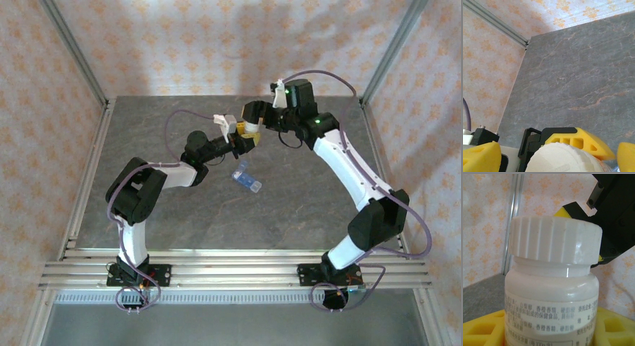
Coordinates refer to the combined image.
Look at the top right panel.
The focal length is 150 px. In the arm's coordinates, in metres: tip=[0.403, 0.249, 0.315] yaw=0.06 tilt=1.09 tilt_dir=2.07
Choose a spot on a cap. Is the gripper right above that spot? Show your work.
Cap: pixel (563, 165)
Spot straight below the gripper: (559, 149)
Gap right in the image: about 0.008 m
Gap up in the image: about -0.010 m
Image right, in the arm's axes = (cos(yaw), sin(yaw)) = (cos(0.06), sin(0.06)) = (0.998, 0.060)
Image up, in the arm's axes = (-sin(yaw), cos(yaw)) = (-0.060, 0.998)
Move = gap right * image right + gap up * image up = 0.008 * (0.998, 0.060) + (-0.010) * (-0.060, 0.998) = (0.009, -0.010) m
Target = tip + move = (0.403, 0.249) + (0.009, -0.010) = (0.412, 0.239) m
Distance to move = sqrt(0.009^2 + (-0.010)^2) = 0.013 m
Lined up (within 0.02 m)? 0.013 < 0.02, so yes
